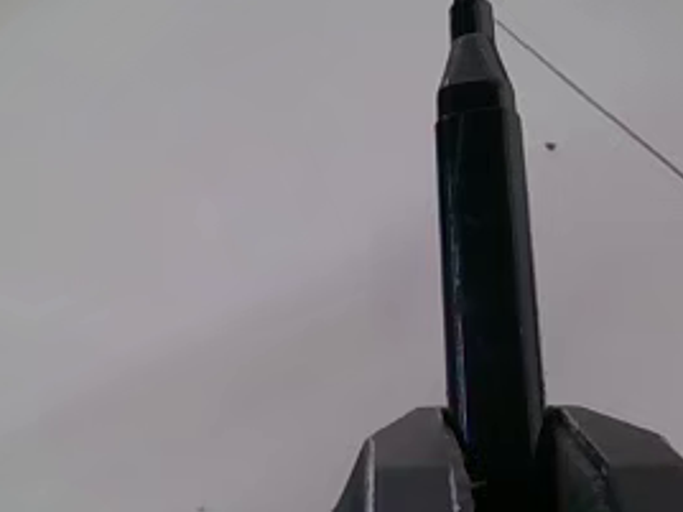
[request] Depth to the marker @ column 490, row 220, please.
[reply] 4.0 in
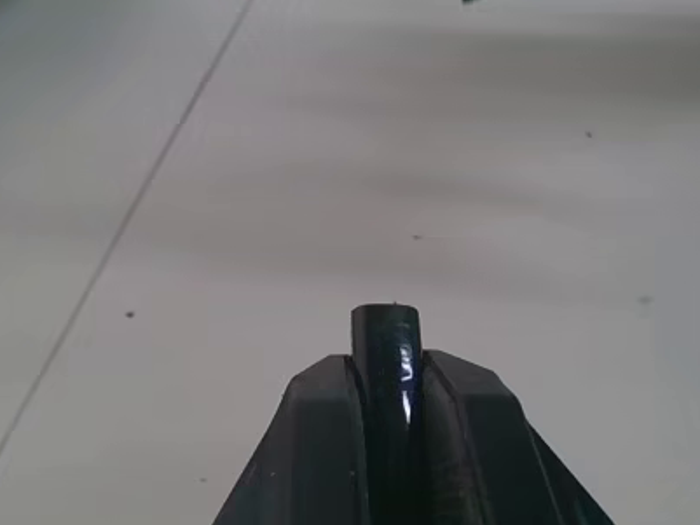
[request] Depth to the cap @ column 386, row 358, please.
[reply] 3.6 in
